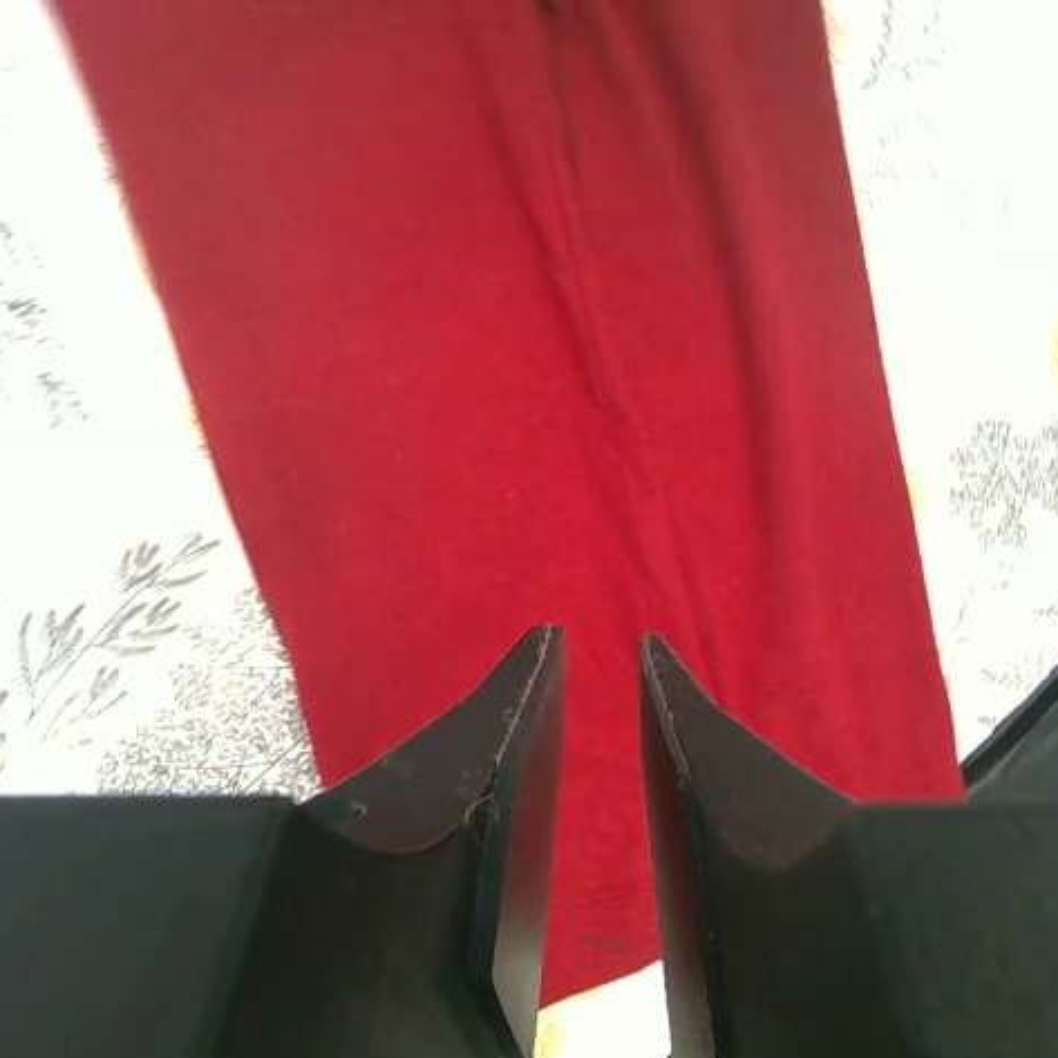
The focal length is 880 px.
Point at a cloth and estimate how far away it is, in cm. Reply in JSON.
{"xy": [513, 280], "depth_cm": 27.5}
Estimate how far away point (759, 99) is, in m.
0.29
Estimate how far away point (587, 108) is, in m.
0.27
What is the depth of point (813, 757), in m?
0.34
